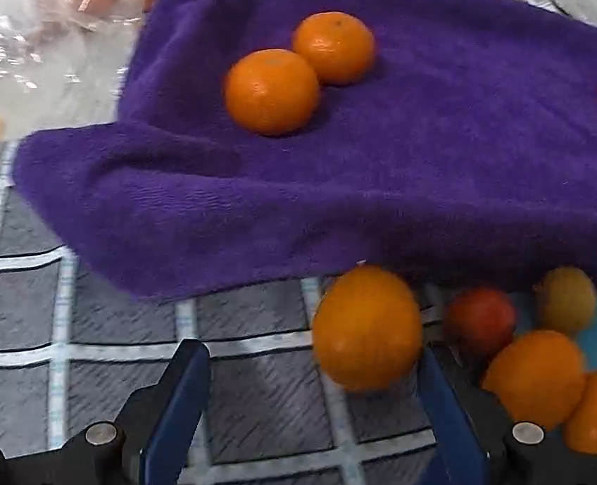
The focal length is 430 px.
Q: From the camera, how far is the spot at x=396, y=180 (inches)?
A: Approx. 6.7 inches
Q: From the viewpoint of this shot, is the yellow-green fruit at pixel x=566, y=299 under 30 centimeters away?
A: Yes
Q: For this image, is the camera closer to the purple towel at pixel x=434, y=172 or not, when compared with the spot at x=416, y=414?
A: No
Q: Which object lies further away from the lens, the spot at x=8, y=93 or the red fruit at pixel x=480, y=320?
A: The spot at x=8, y=93
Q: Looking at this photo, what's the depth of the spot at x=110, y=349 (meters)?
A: Approx. 0.126 meters
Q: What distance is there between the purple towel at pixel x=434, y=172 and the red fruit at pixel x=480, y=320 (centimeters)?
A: Approx. 7.5 centimeters
